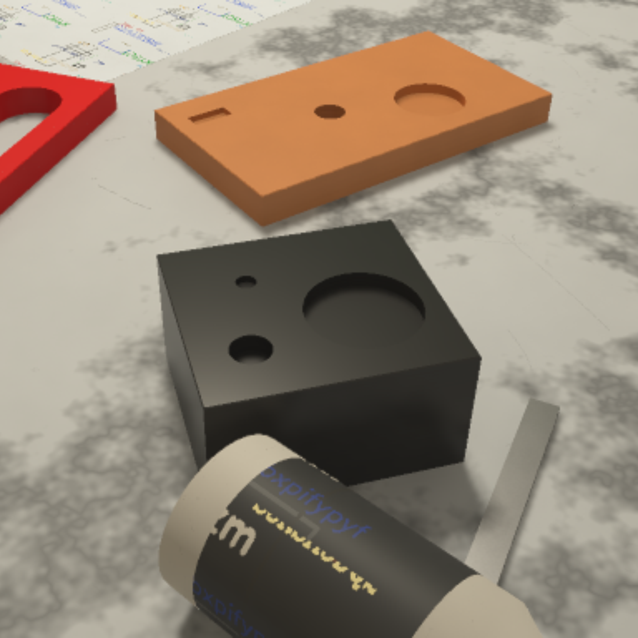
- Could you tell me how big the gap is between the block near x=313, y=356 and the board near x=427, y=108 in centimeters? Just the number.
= 8
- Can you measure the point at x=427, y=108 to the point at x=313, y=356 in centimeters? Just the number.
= 28
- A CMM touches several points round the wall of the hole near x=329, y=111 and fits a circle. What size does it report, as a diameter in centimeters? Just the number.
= 2
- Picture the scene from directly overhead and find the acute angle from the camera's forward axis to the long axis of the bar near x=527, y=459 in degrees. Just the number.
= 22
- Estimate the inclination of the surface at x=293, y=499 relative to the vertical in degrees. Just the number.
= 88
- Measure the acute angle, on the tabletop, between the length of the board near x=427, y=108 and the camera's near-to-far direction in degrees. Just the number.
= 53
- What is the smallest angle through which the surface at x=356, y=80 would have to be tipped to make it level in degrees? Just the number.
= 0
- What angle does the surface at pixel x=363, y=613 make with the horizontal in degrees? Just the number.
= 30
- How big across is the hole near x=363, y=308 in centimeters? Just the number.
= 4
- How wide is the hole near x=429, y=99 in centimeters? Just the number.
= 4
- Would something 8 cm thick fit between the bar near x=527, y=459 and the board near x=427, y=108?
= yes
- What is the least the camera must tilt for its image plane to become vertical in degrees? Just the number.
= 39
